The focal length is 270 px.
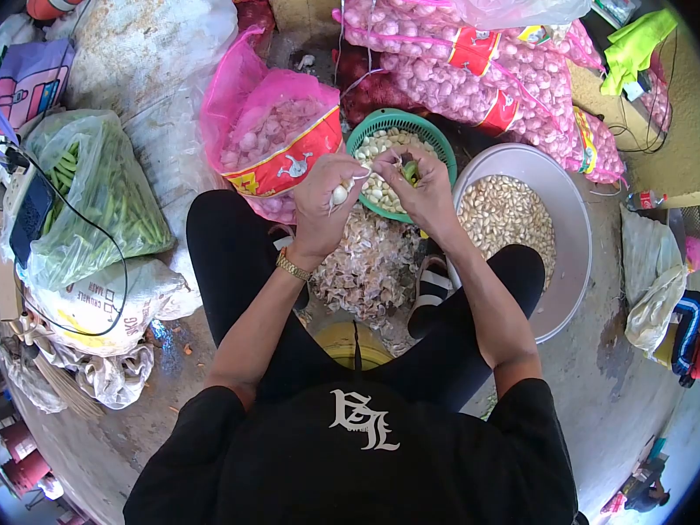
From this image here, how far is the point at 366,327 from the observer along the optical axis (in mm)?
805

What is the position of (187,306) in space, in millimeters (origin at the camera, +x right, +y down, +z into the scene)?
(-422, 115, 605)

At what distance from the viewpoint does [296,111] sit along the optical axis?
513 mm

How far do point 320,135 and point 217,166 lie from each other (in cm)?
21.9

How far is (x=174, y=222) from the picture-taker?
46.8 centimetres

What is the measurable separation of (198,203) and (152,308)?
0.25 meters

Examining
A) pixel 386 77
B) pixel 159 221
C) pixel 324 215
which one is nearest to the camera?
pixel 324 215

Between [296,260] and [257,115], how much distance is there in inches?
15.22

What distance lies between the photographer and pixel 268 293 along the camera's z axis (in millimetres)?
315

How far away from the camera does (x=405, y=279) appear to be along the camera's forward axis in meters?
0.81

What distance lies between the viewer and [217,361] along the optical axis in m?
0.30

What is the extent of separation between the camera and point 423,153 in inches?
11.41

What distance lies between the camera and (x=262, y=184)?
0.51 meters

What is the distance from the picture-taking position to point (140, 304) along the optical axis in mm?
381

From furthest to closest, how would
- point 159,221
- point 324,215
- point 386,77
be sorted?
1. point 386,77
2. point 159,221
3. point 324,215

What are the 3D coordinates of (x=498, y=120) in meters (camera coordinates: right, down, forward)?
(0.438, -0.412, 0.621)

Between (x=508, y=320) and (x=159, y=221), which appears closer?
(x=508, y=320)

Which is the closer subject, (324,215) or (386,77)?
(324,215)

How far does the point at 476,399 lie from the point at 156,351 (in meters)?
1.05

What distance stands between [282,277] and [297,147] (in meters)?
0.31

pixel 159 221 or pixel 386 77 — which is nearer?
pixel 159 221

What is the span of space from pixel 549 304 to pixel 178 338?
1.31 m

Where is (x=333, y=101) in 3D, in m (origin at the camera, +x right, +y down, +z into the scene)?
(-0.032, -0.341, 0.499)
